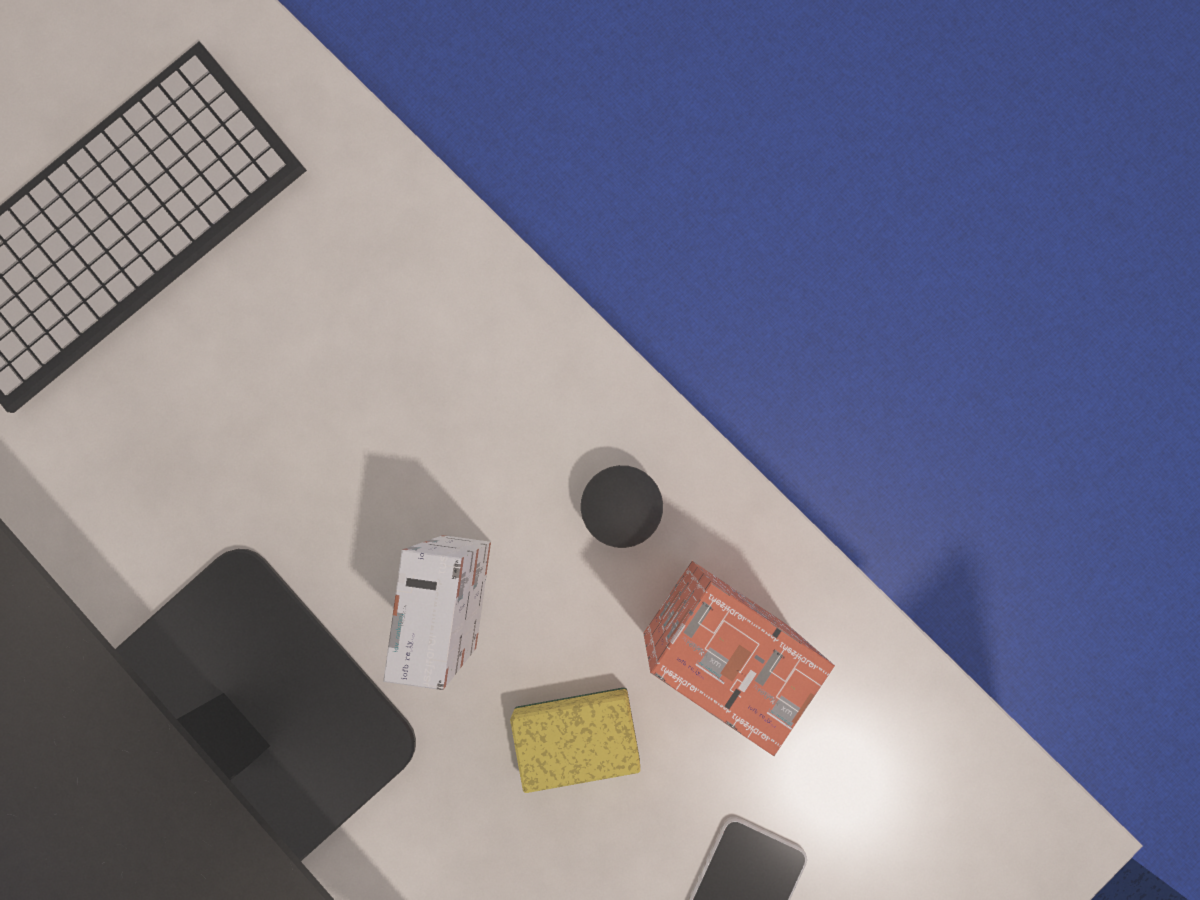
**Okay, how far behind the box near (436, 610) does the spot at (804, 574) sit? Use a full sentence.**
Behind the box near (436, 610), at a greater camera distance, sits the spot at (804, 574), by 6.4 inches.

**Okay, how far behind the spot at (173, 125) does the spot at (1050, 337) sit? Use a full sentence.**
Behind the spot at (173, 125), at a greater camera distance, sits the spot at (1050, 337), by 26.7 inches.

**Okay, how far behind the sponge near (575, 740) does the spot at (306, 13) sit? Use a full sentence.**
Behind the sponge near (575, 740), at a greater camera distance, sits the spot at (306, 13), by 29.0 inches.

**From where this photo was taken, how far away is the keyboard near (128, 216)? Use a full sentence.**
The photo places the keyboard near (128, 216) at a depth of 33.2 inches.

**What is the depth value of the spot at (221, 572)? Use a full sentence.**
The distance from the camera to the spot at (221, 572) comes out to 33.2 inches.

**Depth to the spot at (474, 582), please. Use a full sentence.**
The spot at (474, 582) has a depth from the camera of 30.5 inches.

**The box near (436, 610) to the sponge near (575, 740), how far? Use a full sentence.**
The real-world distance between the box near (436, 610) and the sponge near (575, 740) is approximately 7.5 inches.

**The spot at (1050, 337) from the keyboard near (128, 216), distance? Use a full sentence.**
Going straight from the spot at (1050, 337) to the keyboard near (128, 216) covers 47.7 inches.

